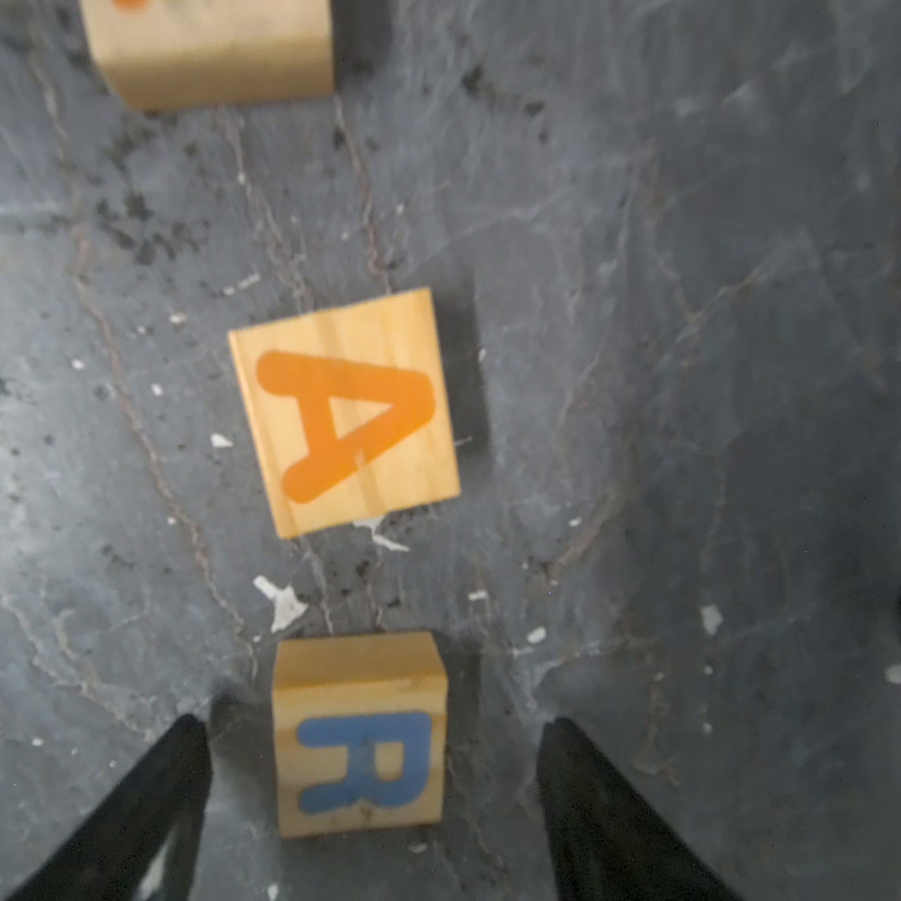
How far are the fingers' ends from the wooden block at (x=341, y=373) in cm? 6.5 cm.
